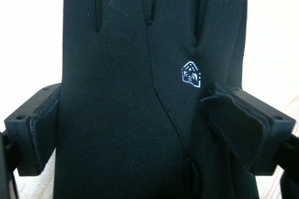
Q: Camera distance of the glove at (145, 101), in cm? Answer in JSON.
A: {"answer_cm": 9.3}
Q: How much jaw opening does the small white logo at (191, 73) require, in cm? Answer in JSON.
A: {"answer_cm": 1.0}
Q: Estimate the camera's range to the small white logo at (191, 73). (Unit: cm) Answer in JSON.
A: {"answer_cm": 9.9}
